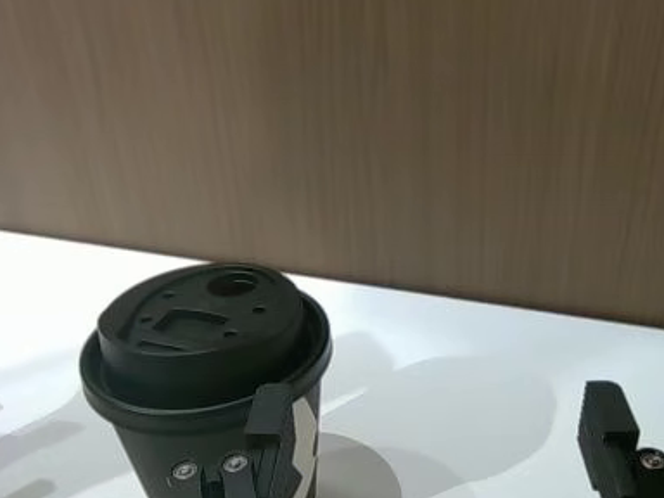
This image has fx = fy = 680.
So how far is the surface at (x=139, y=251) from the surface at (x=514, y=196) in centimetres?
roughly 30.8 centimeters

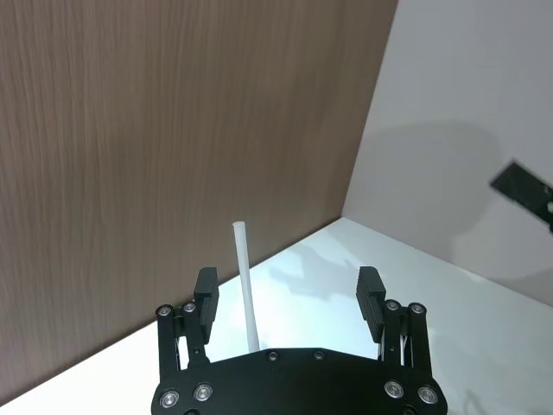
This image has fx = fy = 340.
So how far is the surface at (x=281, y=90) from the surface at (x=173, y=143) in centimetres?
roughly 17.3 centimeters

